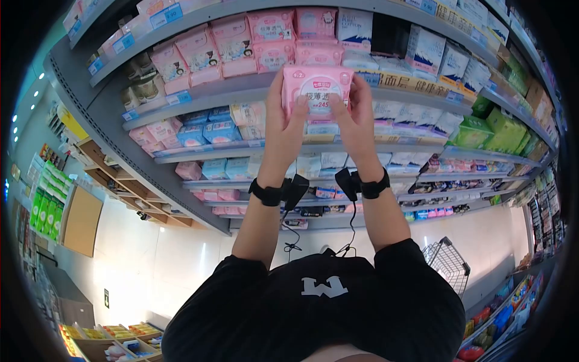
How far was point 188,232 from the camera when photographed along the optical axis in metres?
2.508

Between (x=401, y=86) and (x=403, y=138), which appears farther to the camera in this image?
(x=403, y=138)

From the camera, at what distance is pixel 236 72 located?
0.422 m

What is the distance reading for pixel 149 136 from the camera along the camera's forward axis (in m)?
0.495

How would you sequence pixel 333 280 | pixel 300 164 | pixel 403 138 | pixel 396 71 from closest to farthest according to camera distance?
pixel 333 280
pixel 396 71
pixel 403 138
pixel 300 164

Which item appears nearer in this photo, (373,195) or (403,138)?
(373,195)

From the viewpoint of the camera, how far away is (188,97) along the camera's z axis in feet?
1.297

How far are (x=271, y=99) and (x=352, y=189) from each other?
230mm

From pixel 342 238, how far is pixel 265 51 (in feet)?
4.466

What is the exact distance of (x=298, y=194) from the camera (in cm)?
33.8

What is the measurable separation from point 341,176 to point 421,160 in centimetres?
56.7

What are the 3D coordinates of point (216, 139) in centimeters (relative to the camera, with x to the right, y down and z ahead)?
(-22.7, -12.5, 53.9)

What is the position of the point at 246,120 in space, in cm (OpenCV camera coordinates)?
(-12.1, -16.6, 49.5)

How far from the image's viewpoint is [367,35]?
0.333 metres

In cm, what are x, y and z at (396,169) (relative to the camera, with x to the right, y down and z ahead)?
(46.7, -4.1, 71.1)

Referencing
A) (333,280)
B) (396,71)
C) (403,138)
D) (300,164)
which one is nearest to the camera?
(333,280)

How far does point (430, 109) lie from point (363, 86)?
38.5 cm

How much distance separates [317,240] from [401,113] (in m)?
1.171

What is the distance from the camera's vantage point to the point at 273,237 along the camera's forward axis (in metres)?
0.362

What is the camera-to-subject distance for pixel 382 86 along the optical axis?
14.61 inches

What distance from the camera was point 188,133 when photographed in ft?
1.735

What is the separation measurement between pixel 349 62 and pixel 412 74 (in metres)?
0.170
